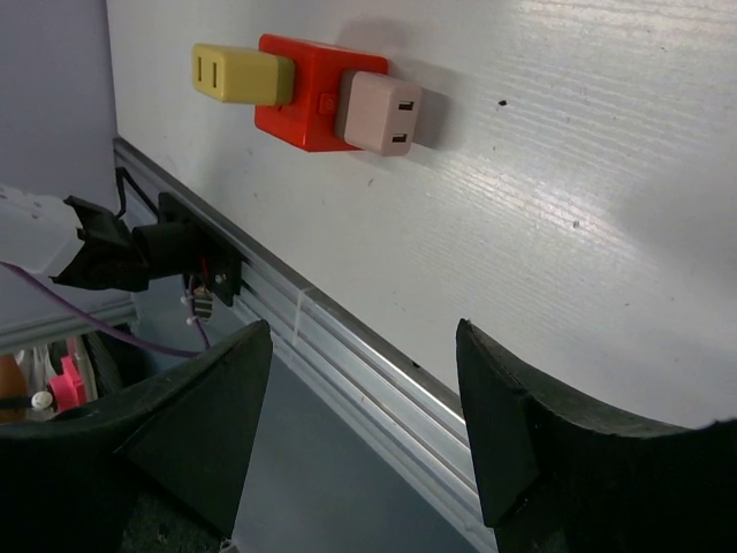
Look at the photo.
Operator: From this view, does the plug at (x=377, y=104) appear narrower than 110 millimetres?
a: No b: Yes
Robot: b
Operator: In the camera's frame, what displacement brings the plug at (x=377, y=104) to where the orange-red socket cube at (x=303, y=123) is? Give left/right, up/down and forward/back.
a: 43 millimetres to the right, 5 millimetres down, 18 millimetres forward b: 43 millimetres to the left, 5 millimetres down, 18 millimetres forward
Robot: b
